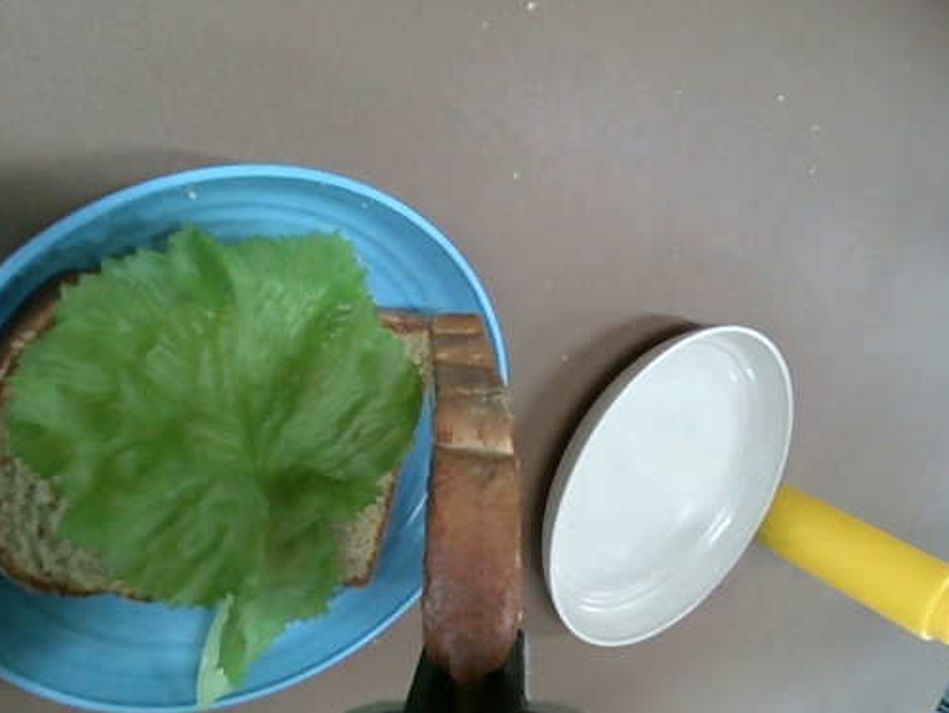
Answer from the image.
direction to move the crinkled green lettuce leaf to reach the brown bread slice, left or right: left
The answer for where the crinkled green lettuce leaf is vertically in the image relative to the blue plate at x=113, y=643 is up.
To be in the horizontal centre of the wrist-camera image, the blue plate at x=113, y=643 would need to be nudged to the right.
